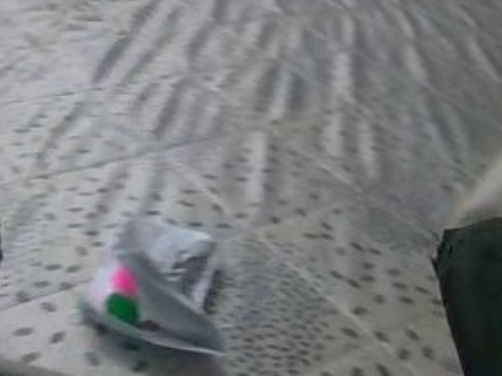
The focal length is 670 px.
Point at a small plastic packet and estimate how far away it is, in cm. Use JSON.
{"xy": [146, 294], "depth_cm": 31.2}
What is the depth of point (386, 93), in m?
0.585
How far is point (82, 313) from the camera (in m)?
0.330
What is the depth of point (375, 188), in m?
0.453
